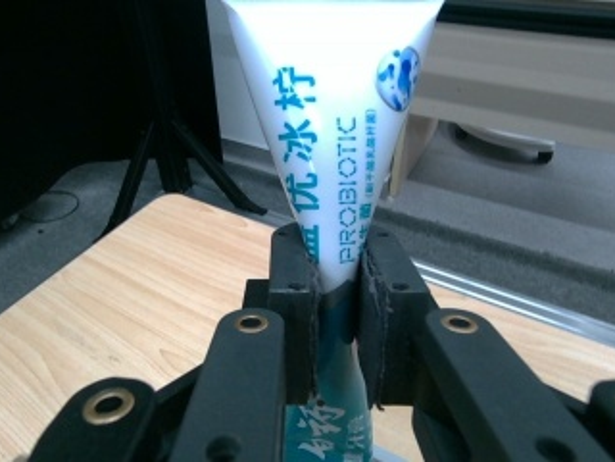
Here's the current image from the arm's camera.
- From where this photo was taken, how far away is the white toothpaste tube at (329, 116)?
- Around 0.074 meters.
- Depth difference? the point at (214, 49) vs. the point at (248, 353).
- Around 1.357 meters.
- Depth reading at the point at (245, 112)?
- Around 1.547 meters.
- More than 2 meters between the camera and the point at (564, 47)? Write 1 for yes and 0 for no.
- 0
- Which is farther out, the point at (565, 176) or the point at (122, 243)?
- The point at (565, 176).
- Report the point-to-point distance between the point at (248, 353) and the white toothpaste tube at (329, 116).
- Around 0.042 meters.
